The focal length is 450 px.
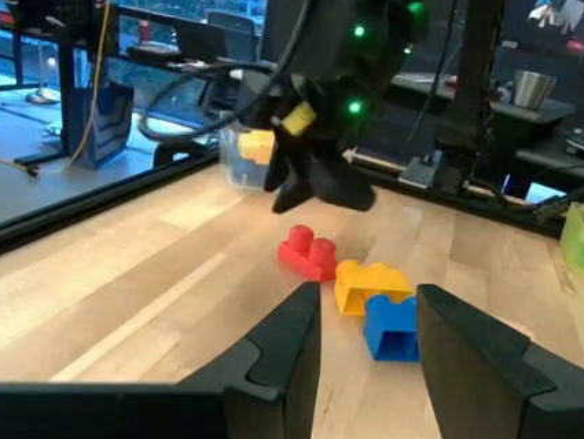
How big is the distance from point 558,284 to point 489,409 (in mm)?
566

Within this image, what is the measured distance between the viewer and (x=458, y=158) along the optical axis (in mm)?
724

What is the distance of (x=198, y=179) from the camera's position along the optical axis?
0.653 metres

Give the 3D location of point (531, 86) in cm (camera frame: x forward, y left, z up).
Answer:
(101.4, -56.3, 31.4)

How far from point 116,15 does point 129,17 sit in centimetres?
26.6

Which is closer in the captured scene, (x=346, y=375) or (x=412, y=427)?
(x=412, y=427)

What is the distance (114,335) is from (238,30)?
2882mm

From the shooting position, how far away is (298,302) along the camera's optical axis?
0.092 m

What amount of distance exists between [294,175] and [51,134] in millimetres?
3294

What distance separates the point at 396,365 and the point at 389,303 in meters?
0.052

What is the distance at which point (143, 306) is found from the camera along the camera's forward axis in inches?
14.83

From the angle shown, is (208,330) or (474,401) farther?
(208,330)

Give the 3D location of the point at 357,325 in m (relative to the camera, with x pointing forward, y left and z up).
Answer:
(0.399, -0.060, -0.096)

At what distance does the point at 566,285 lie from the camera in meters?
0.538

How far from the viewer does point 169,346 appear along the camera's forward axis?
33.9cm

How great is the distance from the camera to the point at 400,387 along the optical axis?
336 mm

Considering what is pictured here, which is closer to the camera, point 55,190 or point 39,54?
point 55,190

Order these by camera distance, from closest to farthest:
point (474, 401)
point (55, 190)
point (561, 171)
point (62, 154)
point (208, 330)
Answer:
point (474, 401) → point (208, 330) → point (561, 171) → point (55, 190) → point (62, 154)

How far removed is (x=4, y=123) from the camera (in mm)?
3251

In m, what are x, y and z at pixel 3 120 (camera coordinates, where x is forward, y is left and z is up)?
(3.304, 2.067, 0.710)

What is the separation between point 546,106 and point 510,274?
0.772 meters

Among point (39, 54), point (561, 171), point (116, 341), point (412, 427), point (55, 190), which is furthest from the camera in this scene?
point (39, 54)

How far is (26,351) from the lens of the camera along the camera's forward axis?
31.2 centimetres
